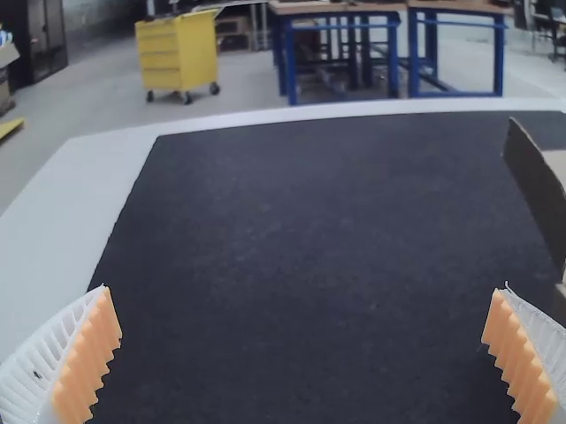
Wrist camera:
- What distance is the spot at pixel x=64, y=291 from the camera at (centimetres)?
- 47.8 centimetres.
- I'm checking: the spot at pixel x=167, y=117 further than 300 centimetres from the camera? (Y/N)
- Y.
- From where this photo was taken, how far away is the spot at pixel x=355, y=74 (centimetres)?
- 428.2 centimetres.
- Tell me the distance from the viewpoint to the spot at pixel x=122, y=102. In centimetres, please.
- 483.9 centimetres.
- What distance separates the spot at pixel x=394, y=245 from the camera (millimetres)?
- 525 millimetres.
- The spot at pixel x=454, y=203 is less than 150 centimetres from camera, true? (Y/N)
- Y.
